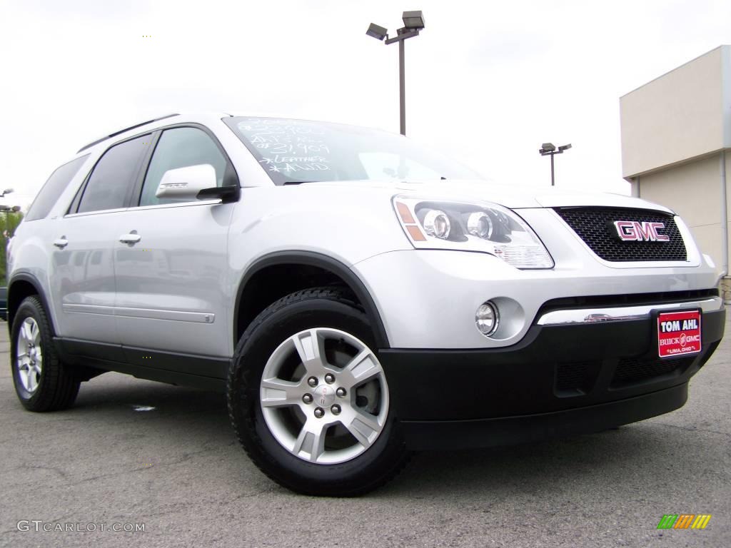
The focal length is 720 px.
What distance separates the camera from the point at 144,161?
4.26 m

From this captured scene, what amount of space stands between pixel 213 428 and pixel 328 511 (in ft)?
5.86

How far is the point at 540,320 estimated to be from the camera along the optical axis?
2.51m

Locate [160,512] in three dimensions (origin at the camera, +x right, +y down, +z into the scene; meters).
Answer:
(-0.77, 0.90, 2.72)

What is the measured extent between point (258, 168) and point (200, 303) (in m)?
0.70

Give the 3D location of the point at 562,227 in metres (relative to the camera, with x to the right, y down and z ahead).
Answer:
(0.74, -0.17, 2.70)

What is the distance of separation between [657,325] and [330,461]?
134cm

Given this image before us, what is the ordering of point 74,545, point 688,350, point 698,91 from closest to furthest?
point 74,545, point 688,350, point 698,91

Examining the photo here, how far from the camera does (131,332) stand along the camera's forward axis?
397 cm

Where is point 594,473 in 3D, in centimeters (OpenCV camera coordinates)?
(96, 84, 304)

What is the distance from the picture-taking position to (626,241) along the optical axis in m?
2.84

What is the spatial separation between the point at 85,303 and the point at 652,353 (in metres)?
3.25

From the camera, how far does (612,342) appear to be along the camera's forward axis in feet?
8.48

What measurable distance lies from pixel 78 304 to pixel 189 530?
2377 millimetres

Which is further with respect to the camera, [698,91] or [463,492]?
[698,91]

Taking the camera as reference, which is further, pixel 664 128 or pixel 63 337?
pixel 664 128

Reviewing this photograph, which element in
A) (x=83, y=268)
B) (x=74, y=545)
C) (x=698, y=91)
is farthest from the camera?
(x=698, y=91)

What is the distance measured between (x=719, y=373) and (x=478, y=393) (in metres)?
4.14

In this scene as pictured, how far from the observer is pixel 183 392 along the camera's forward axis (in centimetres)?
585

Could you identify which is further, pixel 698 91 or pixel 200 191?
pixel 698 91

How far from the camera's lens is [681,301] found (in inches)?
115

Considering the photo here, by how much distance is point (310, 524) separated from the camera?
254 centimetres

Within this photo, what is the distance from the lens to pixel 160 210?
3.80 m
